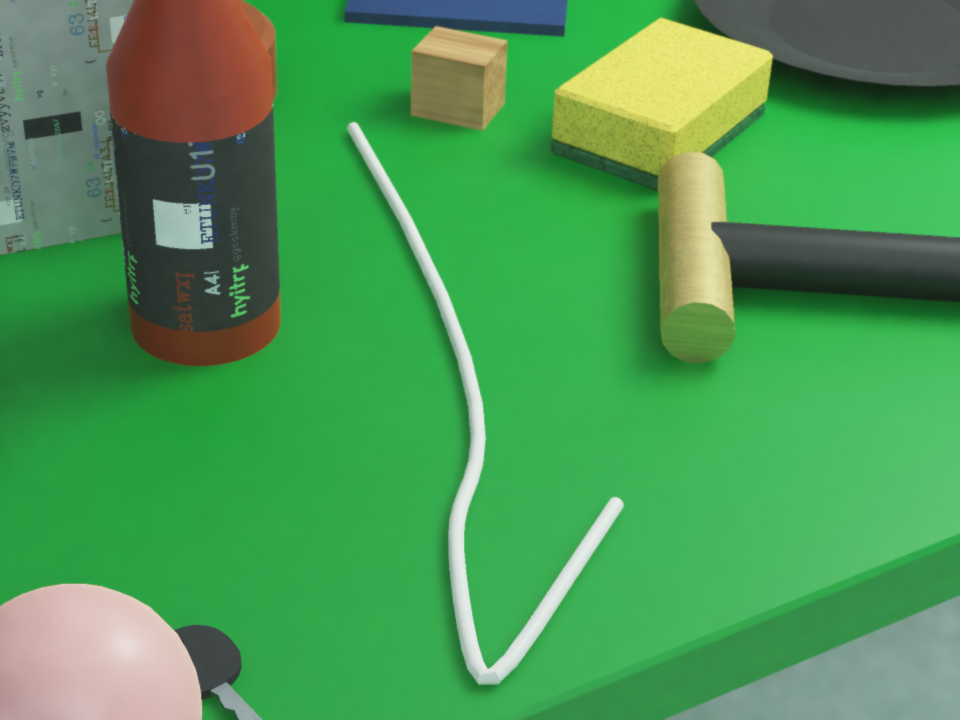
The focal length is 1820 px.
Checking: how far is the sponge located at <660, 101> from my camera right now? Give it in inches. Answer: roughly 30.0 inches
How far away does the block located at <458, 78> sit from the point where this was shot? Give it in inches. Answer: roughly 31.1 inches
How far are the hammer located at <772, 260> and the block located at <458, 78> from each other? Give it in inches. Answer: roughly 7.1 inches
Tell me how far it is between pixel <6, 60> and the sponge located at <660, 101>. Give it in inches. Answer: roughly 10.5 inches
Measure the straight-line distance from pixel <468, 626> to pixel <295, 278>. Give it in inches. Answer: roughly 8.1 inches
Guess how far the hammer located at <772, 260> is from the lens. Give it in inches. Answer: roughly 27.0 inches
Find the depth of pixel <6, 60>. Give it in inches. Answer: roughly 26.0 inches
